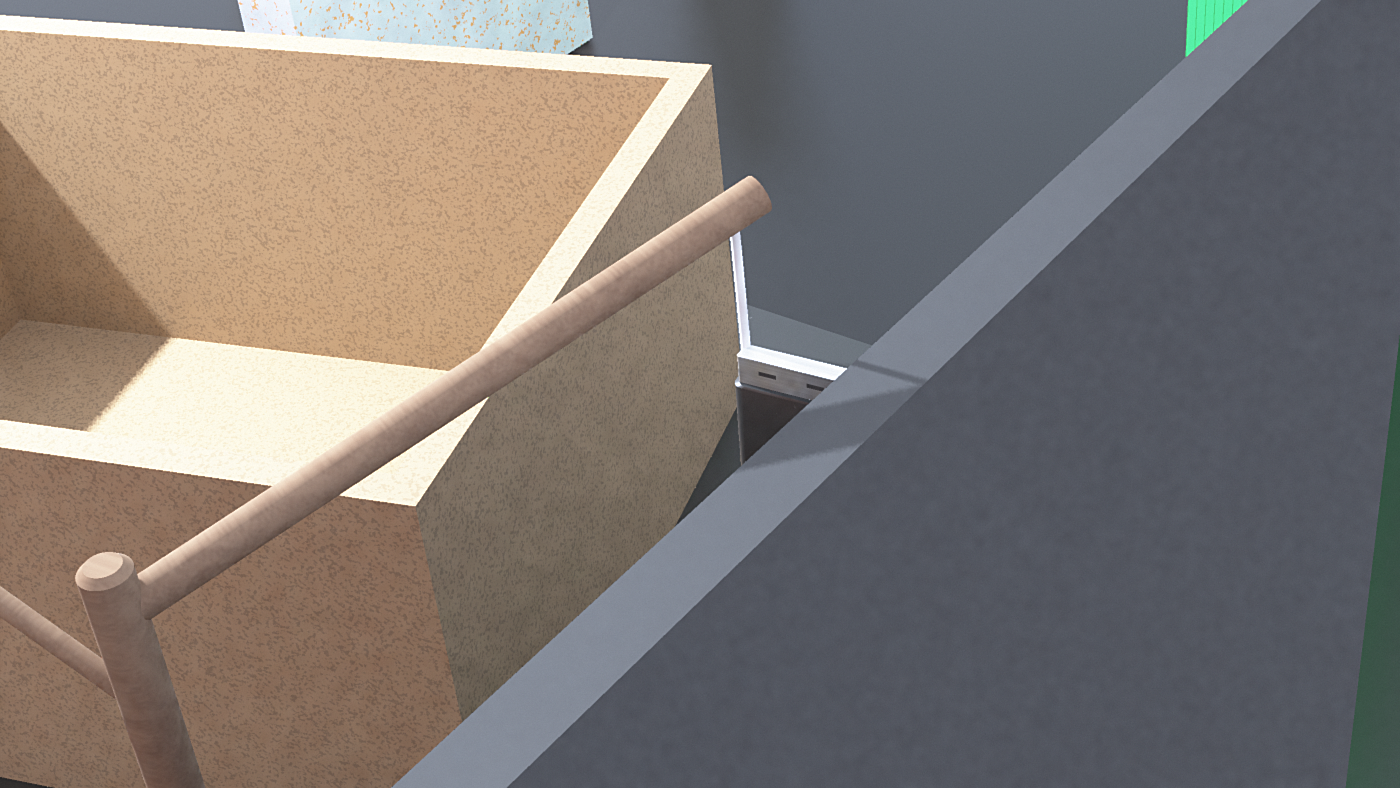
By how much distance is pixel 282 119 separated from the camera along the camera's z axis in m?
0.969

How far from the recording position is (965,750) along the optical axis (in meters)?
0.610

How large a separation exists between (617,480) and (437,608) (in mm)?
163

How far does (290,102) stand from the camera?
96.1cm

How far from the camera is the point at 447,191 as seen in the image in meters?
0.963

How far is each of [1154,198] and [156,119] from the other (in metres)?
0.548

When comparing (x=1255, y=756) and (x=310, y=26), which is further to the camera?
(x=310, y=26)

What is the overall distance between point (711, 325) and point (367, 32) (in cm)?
169.1

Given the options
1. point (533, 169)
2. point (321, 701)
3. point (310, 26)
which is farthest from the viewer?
point (310, 26)

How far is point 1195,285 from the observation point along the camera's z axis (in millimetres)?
651

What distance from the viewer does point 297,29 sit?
2.438 metres

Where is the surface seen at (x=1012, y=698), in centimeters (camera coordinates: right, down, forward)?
(9.2, 8.9, 62.8)

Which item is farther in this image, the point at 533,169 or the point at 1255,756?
the point at 533,169

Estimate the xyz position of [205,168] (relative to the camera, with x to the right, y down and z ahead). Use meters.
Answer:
(-0.231, -0.105, 1.000)

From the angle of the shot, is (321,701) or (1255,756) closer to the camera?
(321,701)

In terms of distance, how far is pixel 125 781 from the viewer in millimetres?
807

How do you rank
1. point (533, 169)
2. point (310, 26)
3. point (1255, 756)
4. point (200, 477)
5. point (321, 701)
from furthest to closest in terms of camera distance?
point (310, 26), point (533, 169), point (1255, 756), point (321, 701), point (200, 477)

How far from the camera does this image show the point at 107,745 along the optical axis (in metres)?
0.798

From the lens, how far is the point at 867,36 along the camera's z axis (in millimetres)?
2818

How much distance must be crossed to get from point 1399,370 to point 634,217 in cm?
147.8

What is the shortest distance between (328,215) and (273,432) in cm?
10.4

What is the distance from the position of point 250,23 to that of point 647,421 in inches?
68.63

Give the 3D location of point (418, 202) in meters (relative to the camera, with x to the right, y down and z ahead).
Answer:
(-0.128, -0.087, 0.972)
